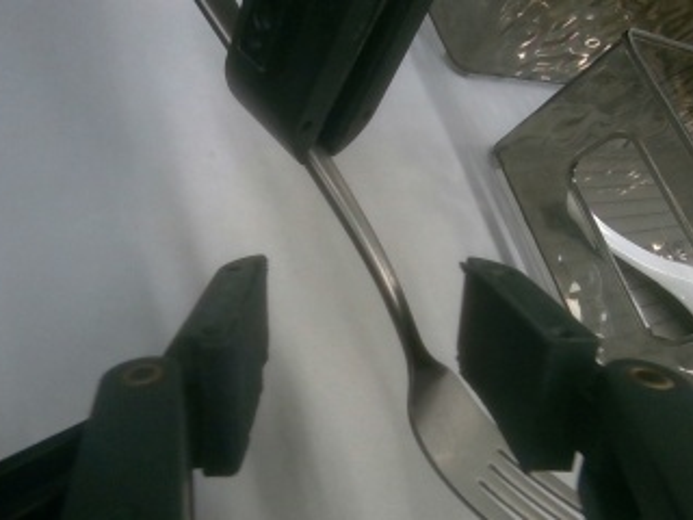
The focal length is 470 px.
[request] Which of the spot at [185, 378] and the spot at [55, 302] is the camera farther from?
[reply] the spot at [55, 302]
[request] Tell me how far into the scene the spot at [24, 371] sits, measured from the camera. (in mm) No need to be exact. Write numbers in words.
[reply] one hundred twelve millimetres
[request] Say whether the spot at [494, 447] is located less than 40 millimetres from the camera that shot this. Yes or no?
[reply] no
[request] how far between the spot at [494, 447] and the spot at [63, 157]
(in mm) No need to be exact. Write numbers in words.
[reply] one hundred forty millimetres
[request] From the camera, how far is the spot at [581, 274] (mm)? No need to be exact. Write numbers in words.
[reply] two hundred thirteen millimetres
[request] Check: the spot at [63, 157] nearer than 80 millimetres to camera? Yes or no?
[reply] no
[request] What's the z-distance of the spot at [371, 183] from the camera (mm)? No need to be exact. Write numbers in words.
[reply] one hundred ninety-seven millimetres
